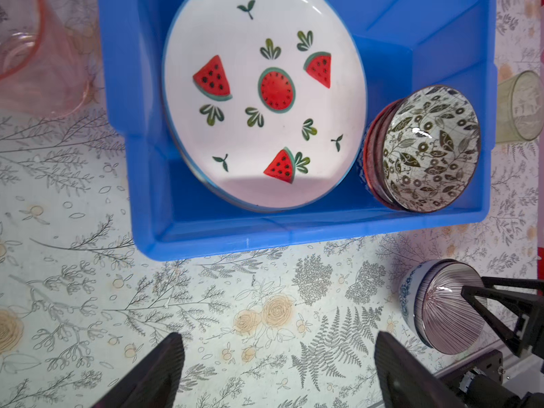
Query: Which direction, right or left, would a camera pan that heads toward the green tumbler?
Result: Right
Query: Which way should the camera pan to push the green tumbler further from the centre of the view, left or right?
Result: Left
